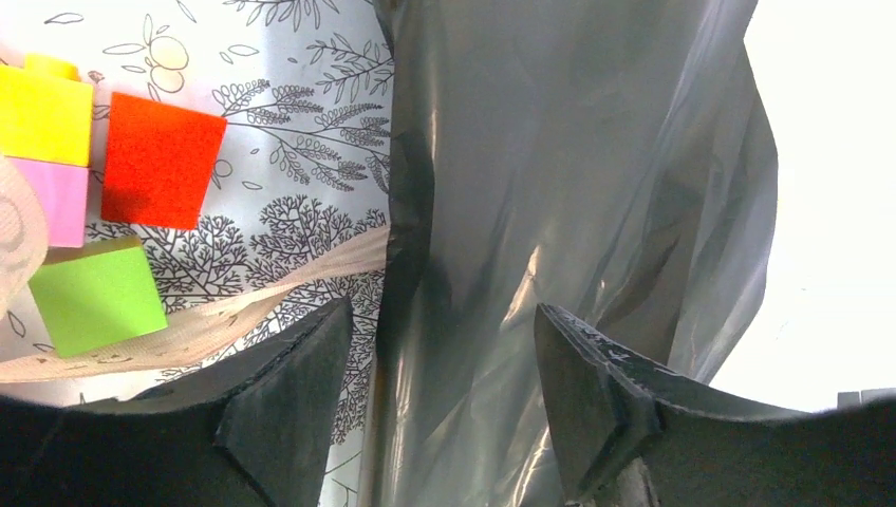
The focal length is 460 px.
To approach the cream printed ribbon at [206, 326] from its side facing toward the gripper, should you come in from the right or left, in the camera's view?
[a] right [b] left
a
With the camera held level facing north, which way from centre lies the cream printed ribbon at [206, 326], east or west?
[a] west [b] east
a
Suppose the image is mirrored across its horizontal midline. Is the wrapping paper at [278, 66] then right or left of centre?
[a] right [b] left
b
